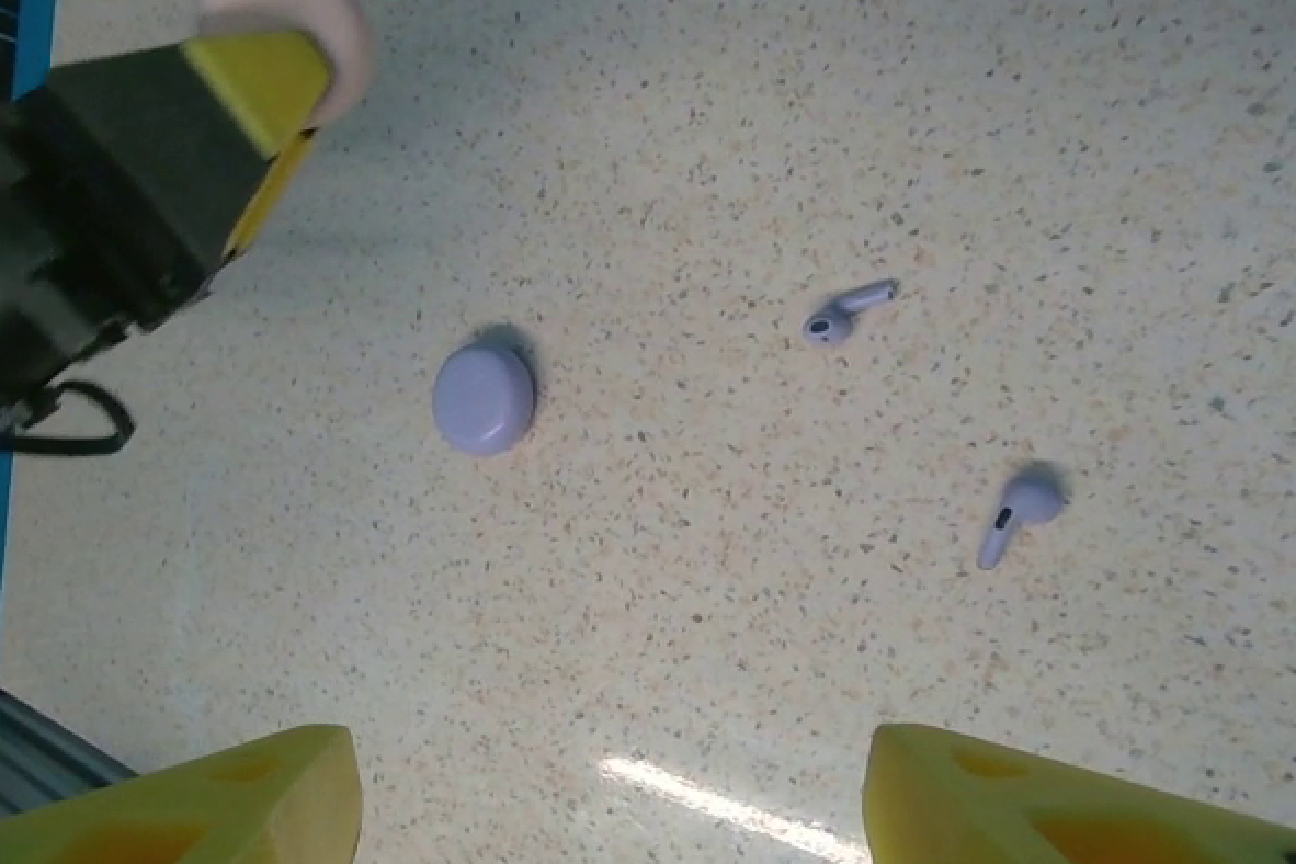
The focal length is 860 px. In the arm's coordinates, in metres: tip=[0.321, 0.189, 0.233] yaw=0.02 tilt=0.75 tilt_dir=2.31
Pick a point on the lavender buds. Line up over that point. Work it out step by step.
Lavender buds: pixel (849, 314)
Spot straight below the gripper: (961, 595)
Offset right in the image: about -0.031 m
Offset up in the image: about 0.097 m
Image right, in the arm's axes = (cos(yaw), sin(yaw)) = (cos(0.02), sin(0.02)) = (1.000, 0.020)
Image up, in the arm's axes = (-sin(yaw), cos(yaw)) = (-0.020, 1.000)
Move = offset right * image right + offset up * image up = -0.031 * (1.000, 0.020) + 0.097 * (-0.020, 1.000) = (-0.033, 0.096) m
Goal = tip + move = (0.321, 0.189) + (-0.033, 0.096) = (0.288, 0.285) m
Length of the move = sqrt((-0.033)^2 + 0.096^2) = 0.102 m
Already lined up (within 0.02 m)? 0.102 >= 0.02, so no
